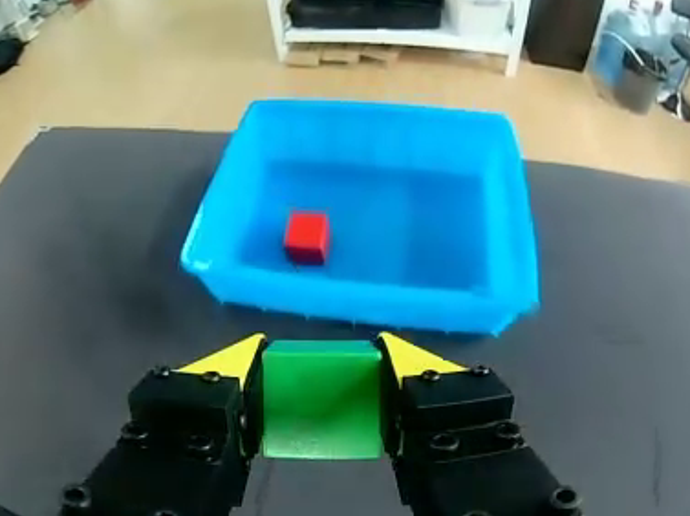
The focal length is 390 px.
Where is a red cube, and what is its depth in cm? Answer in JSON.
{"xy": [308, 233], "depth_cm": 29.1}
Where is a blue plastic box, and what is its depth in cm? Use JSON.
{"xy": [418, 187], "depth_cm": 34.6}
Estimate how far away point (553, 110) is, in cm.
146.2
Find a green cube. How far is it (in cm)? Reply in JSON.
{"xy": [321, 387], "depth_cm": 9.3}
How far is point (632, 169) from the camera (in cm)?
123.4
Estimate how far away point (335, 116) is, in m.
0.320
